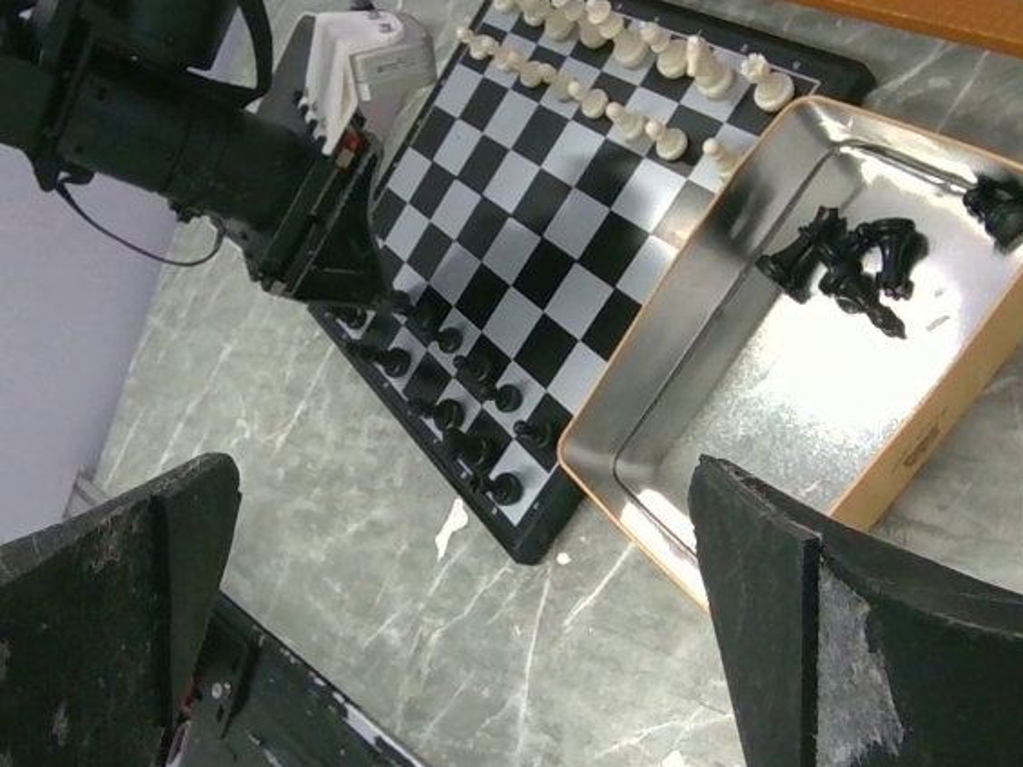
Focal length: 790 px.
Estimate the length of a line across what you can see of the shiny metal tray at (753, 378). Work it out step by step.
True size ≈ 12.7 cm
Edges: (689, 239), (939, 440)
Size in the image = √((939 − 689)² + (440 − 239)²) = 321 px
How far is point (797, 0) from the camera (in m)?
0.367
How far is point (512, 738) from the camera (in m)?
0.398
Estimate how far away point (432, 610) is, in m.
0.455
